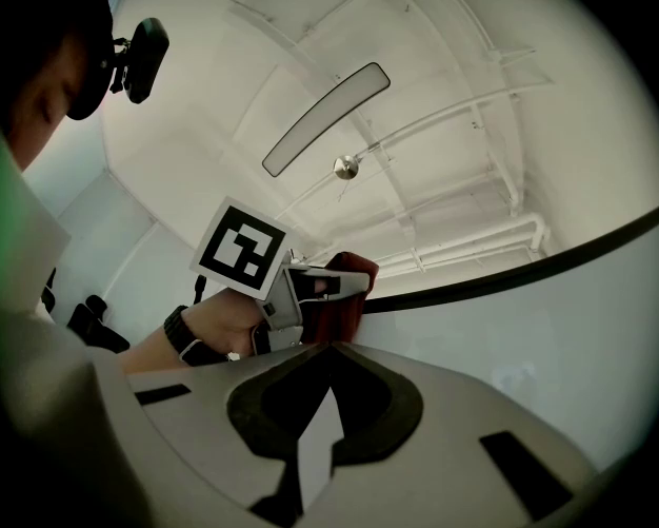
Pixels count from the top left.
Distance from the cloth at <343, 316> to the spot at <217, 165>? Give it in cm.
Close to 322 cm.

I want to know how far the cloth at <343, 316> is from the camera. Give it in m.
I'd say 0.19 m.

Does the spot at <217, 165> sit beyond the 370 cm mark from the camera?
No

